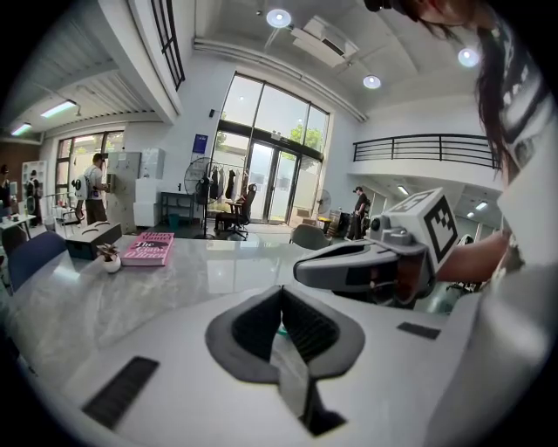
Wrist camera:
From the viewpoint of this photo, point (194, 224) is 2.76m away.
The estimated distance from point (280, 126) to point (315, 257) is 4.32m.
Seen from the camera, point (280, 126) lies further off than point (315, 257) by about 3.23m.
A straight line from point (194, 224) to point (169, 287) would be 3.00m long.
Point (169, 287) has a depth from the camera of 0.27m.
